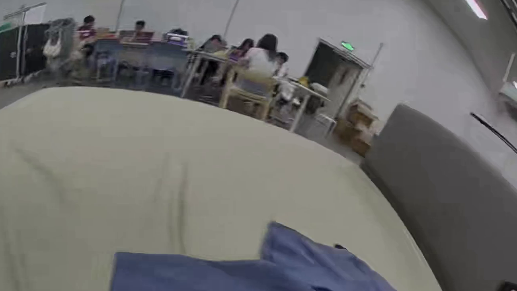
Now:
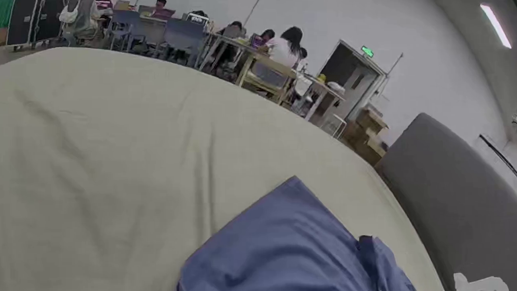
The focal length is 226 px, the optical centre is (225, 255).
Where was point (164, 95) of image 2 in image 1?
[147, 134]
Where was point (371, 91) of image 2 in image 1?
[357, 86]
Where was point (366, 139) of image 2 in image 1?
[358, 134]
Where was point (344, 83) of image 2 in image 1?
[329, 81]
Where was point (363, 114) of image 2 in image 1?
[352, 109]
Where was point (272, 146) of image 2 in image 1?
[244, 168]
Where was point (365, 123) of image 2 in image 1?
[355, 118]
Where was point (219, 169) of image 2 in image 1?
[193, 201]
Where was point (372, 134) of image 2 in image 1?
[363, 128]
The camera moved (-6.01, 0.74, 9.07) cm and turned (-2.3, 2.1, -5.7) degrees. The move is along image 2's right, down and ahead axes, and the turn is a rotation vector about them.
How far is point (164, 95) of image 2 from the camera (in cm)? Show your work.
In image 1: (147, 134)
Lens distortion: too large to triangulate
Depth by eye ≈ 48.3 cm
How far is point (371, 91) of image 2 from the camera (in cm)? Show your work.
In image 1: (357, 86)
Lens distortion: too large to triangulate
Depth by eye ≈ 402.3 cm
